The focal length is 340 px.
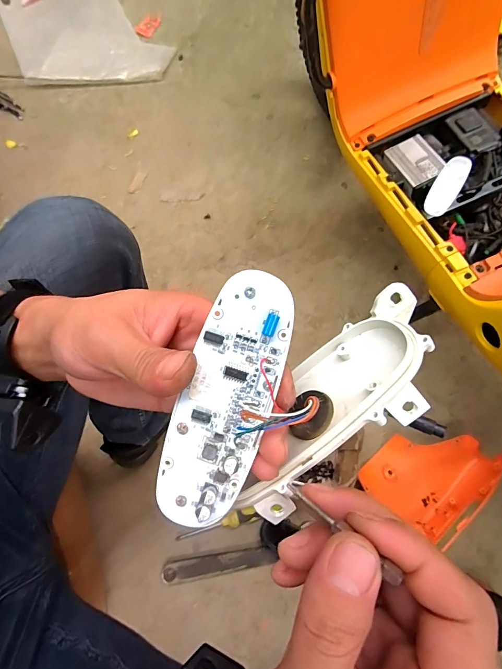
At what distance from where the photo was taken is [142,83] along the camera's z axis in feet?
3.418

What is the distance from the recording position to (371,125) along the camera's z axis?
617 mm

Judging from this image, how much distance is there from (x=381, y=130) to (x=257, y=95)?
1.874 feet

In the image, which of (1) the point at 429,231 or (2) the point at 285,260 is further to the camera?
(2) the point at 285,260

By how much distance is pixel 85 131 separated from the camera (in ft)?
3.275

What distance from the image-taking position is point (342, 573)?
118 millimetres

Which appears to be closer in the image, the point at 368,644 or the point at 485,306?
the point at 368,644

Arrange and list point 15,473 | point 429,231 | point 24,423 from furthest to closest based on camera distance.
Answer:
point 429,231 → point 15,473 → point 24,423

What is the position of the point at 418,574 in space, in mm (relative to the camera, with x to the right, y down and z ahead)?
(57, 82, 117)

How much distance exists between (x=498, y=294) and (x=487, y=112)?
0.402 meters

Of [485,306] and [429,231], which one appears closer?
[485,306]

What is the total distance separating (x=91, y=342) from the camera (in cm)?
16.8

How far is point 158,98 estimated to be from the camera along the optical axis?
40.41 inches

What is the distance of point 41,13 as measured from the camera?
114.5 centimetres

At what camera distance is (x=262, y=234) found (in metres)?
0.860

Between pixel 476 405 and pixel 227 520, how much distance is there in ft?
1.781

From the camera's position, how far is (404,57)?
561 millimetres

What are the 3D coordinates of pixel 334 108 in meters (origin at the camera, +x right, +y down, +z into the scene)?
(0.148, -0.401, 0.610)

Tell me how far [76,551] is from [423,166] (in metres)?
0.828

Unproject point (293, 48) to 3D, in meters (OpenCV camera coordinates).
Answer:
(0.129, -0.881, 1.057)

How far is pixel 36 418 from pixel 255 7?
1.517 meters

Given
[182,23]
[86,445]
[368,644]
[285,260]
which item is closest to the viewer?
[368,644]

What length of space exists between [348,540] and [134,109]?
1216 millimetres
